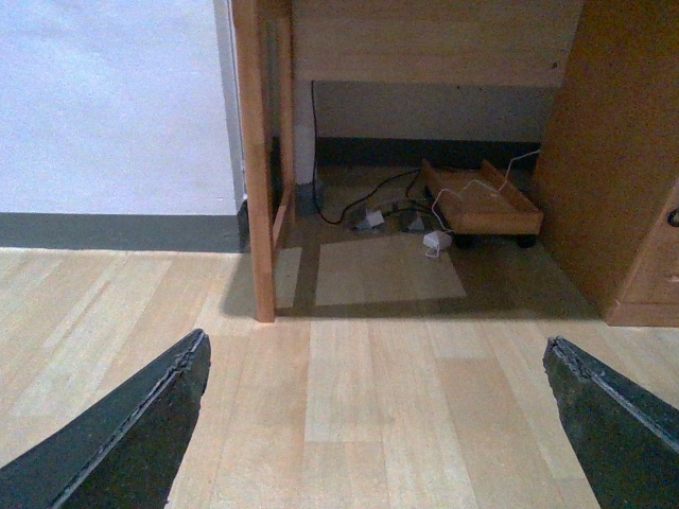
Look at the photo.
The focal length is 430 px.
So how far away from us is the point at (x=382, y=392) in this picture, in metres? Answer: approx. 0.751 metres
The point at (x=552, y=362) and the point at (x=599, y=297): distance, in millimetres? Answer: approx. 1077 millimetres
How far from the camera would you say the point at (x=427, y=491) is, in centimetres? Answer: approx. 59.8 centimetres
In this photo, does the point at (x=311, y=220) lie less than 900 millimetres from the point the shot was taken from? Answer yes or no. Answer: no
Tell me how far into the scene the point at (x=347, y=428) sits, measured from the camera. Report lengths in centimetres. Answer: approx. 68.8 centimetres
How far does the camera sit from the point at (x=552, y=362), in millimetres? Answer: approx. 97 millimetres
